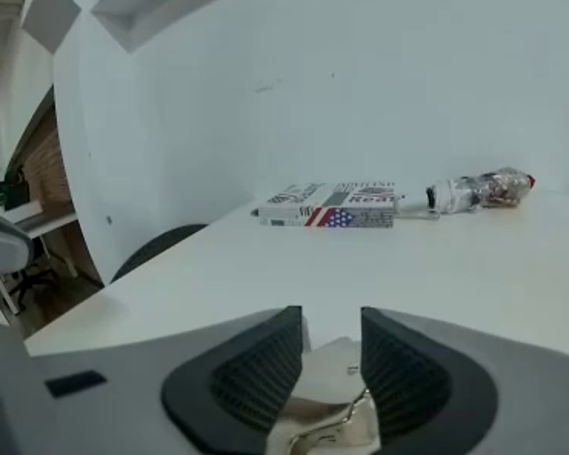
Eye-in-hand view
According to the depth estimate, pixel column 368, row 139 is 45.9 cm from the camera.
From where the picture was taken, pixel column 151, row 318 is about 25.8 cm away.
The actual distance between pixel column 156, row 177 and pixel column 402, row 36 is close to 89.5 cm.
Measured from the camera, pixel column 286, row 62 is 46.5 cm away.
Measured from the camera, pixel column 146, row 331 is 23.9 cm away.
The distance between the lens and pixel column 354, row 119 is 45.5 cm.
